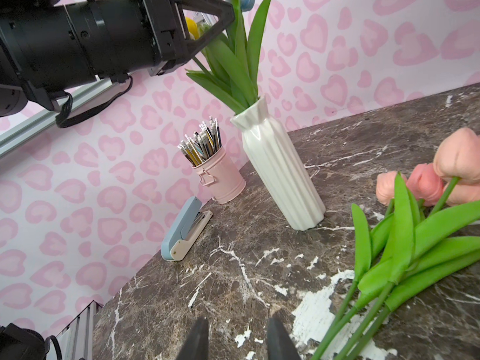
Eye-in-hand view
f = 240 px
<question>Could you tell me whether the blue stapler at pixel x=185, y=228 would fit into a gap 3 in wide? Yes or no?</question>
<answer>Yes.</answer>
